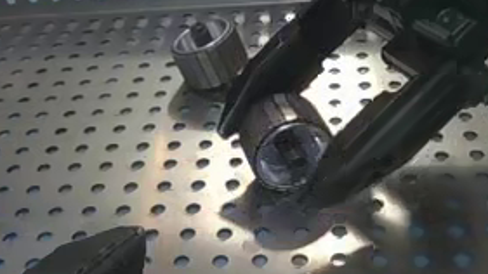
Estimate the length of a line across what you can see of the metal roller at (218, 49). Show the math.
Real size ≈ 3.4 cm
Edge pixels: (180, 69), (240, 38)
Size in the image = sqrt((240 - 180)^2 + (69 - 38)^2) = 68 px
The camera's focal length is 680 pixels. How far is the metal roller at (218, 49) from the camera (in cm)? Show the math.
Distance = focal length * real size / size in the image = 680 * 3.4 / 68 = 34.0 cm
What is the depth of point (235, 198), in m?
0.28
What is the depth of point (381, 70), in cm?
34.3
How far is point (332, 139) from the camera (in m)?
0.27
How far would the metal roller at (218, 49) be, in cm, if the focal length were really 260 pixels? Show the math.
Distance = focal length * real size / size in the image = 260 * 3.4 / 68 = 13.0 cm
